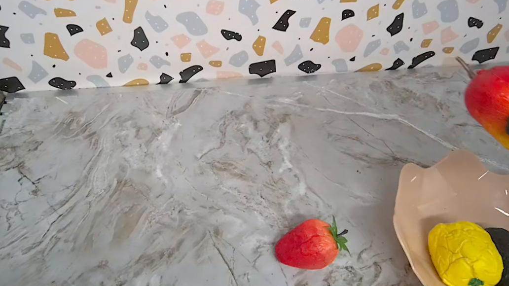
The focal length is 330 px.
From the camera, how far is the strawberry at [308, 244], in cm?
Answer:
about 39.3 cm
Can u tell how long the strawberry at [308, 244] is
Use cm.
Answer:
about 8.1 cm
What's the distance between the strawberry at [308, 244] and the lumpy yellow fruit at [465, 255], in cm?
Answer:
about 16.7 cm
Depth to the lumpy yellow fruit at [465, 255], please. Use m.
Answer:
about 0.363 m
